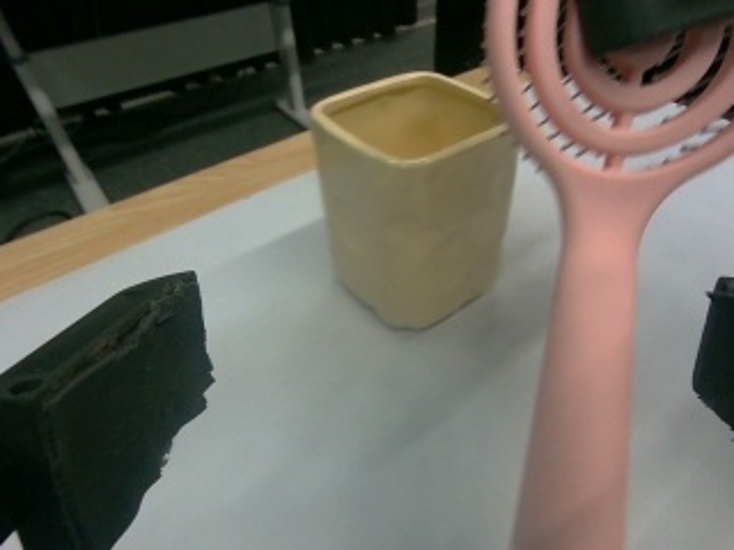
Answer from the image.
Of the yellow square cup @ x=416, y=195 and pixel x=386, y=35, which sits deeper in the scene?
Pixel x=386, y=35
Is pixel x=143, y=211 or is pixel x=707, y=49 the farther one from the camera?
Pixel x=143, y=211
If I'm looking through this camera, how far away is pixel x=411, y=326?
27.0 centimetres
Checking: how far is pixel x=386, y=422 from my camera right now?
23.9 centimetres
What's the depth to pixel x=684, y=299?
28.3 centimetres
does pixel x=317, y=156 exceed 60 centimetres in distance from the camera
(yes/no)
No
